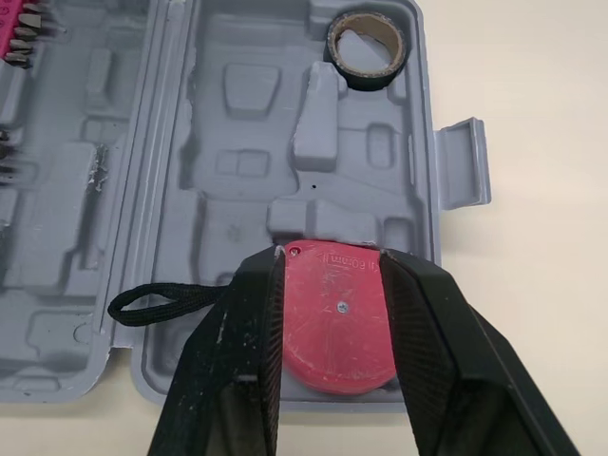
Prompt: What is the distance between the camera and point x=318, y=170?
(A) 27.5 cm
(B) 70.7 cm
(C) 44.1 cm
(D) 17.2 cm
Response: (D) 17.2 cm

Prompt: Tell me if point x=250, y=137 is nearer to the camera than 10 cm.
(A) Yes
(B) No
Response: (B) No

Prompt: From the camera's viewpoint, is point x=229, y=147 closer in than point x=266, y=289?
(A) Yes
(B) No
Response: (B) No

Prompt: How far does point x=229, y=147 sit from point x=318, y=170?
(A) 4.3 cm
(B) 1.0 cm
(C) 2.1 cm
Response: (A) 4.3 cm

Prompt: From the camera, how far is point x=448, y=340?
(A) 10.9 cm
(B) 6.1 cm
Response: (B) 6.1 cm

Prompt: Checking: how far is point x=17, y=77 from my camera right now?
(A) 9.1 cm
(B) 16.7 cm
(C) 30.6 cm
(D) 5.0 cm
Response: (B) 16.7 cm

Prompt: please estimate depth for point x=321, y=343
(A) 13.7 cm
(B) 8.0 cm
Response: (A) 13.7 cm

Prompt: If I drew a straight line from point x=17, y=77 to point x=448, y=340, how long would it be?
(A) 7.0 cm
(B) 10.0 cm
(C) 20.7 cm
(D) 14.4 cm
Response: (C) 20.7 cm

